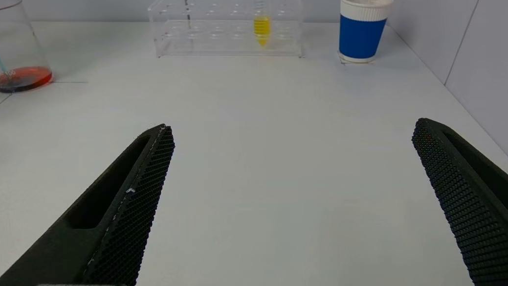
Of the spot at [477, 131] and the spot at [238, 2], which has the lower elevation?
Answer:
the spot at [477, 131]
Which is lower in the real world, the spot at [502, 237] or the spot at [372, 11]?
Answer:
the spot at [372, 11]
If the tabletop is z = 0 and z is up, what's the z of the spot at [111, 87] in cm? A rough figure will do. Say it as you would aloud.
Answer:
zero centimetres
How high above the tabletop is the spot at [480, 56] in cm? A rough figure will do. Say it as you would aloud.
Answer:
six centimetres
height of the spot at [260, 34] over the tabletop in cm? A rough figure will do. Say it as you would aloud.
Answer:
three centimetres
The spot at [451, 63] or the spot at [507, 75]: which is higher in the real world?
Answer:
the spot at [507, 75]
